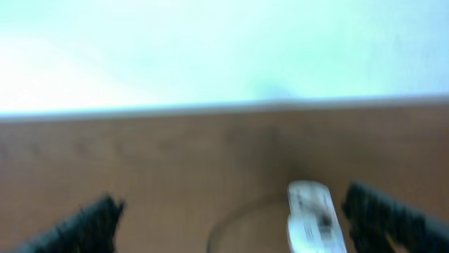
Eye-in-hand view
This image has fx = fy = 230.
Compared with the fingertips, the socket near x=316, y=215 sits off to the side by 14.1 cm right.
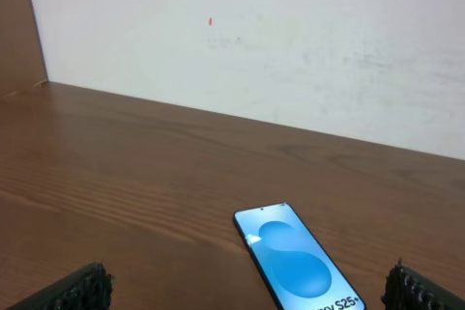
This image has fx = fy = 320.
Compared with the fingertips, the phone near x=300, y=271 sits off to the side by 4.8 cm right.
